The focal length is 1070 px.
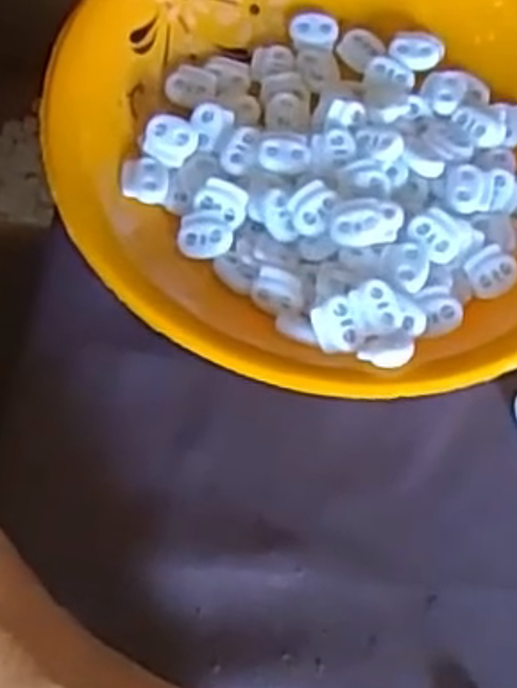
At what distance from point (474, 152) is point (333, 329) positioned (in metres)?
0.114

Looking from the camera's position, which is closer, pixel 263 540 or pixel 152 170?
pixel 263 540

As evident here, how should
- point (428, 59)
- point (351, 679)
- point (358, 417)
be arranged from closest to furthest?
point (351, 679)
point (358, 417)
point (428, 59)

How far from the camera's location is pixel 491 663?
0.380 meters

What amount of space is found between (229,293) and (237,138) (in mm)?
69

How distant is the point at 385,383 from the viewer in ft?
1.269

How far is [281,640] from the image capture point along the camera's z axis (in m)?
0.382

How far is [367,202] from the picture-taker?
421 mm

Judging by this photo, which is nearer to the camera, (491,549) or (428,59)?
(491,549)

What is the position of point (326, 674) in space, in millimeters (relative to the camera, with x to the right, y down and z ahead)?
(24, 116, 378)

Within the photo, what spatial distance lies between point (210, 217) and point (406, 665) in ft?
0.612

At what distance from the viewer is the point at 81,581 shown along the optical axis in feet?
1.254

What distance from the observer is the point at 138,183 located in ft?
1.435

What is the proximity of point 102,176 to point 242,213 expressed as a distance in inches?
2.28

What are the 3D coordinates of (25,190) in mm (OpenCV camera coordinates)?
(-228, -151, 1053)

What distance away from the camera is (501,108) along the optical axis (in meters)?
0.468

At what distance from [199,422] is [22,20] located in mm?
791

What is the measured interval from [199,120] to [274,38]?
2.88 inches

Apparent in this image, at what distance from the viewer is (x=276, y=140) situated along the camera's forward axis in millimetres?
441

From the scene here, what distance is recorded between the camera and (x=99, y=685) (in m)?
0.307

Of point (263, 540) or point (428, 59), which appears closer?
point (263, 540)

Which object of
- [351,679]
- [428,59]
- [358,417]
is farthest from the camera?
[428,59]

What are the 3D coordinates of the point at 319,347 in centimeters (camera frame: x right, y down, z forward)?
(2.3, 0.1, 39.7)
